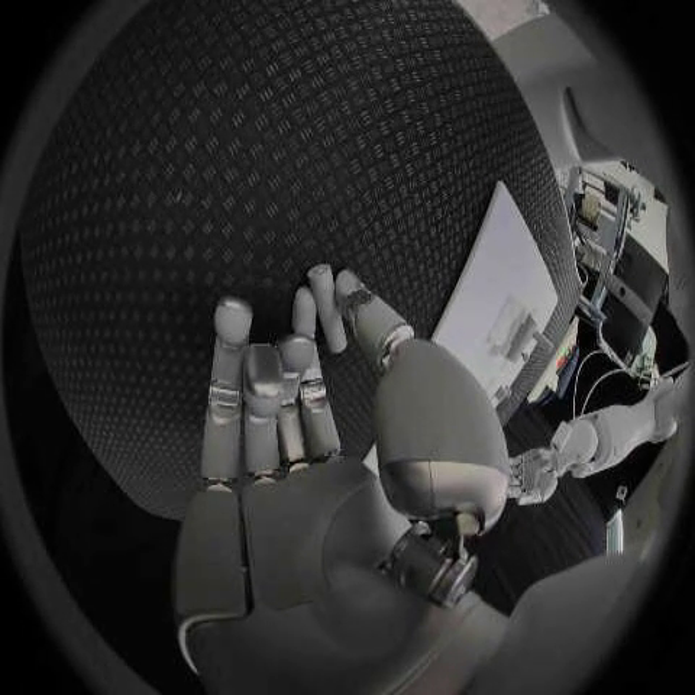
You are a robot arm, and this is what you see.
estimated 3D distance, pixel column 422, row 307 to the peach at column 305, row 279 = Not in this picture.
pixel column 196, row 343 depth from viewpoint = 11.3 cm.
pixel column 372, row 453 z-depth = 26.6 cm.
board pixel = column 491, row 283
